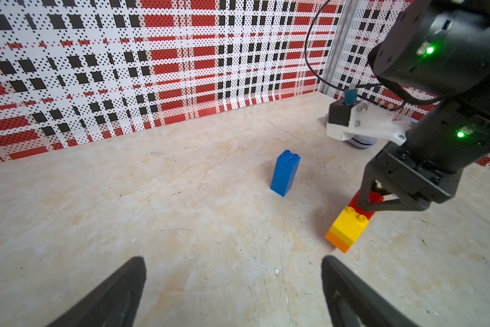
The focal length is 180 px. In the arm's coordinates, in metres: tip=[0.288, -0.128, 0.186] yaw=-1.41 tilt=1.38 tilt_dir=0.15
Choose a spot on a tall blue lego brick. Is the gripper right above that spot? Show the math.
Tall blue lego brick: pixel (287, 162)
Going straight down, the gripper lands: below the image
Gap right in the image ≈ 0.102 m
Gap up in the image ≈ 0.207 m
Image right, in the arm's axes = (cos(yaw), sin(yaw)) = (cos(-1.41), sin(-1.41)) = (0.160, -0.987)
Image up, in the arm's axes = (-sin(yaw), cos(yaw)) = (0.987, 0.160)
Move = gap right × image right + gap up × image up = 0.102 × (0.160, -0.987) + 0.207 × (0.987, 0.160) = (0.221, -0.068) m
Goal = tip + move = (0.288, -0.128) + (0.221, -0.068) = (0.509, -0.196) m
Length of the move = √(0.221² + (-0.068)²) = 0.231 m
Lined up (within 0.02 m)? 0.231 ≥ 0.02, so no
